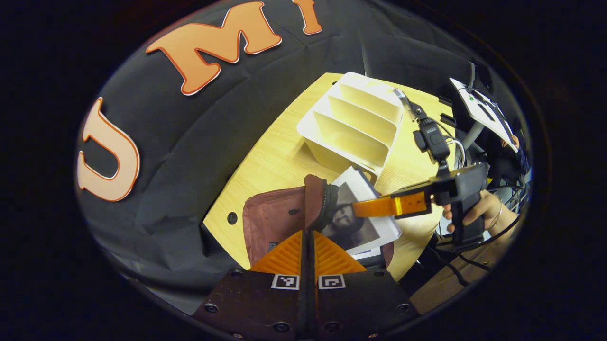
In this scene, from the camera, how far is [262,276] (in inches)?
2.56

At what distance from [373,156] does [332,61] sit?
0.798 m

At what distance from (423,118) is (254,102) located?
1.711 ft

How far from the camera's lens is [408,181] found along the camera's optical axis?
408 millimetres

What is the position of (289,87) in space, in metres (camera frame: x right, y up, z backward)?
(-0.057, 0.442, -0.579)

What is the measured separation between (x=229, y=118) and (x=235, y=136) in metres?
0.091

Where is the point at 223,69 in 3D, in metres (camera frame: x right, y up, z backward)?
(-0.227, 0.340, -0.289)

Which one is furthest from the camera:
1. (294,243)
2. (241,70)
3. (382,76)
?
(382,76)

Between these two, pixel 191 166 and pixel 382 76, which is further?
pixel 382 76

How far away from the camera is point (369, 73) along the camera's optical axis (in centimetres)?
91.6

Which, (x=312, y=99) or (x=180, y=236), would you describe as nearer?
(x=180, y=236)

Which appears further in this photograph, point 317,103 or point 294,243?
point 317,103

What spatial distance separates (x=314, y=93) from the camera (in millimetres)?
682

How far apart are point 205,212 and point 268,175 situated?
0.338 m

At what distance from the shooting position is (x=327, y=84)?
69.5 centimetres

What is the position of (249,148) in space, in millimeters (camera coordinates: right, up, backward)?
(-223, 123, -600)

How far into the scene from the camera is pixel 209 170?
1.537 feet

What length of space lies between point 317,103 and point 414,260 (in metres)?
0.624

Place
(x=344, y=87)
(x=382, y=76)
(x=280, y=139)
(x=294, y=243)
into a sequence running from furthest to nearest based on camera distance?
(x=382, y=76) > (x=280, y=139) > (x=344, y=87) > (x=294, y=243)

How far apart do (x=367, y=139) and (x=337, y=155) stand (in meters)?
0.100

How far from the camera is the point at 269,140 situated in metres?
0.623

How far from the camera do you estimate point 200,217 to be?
51.3cm

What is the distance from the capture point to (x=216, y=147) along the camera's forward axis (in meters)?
0.443
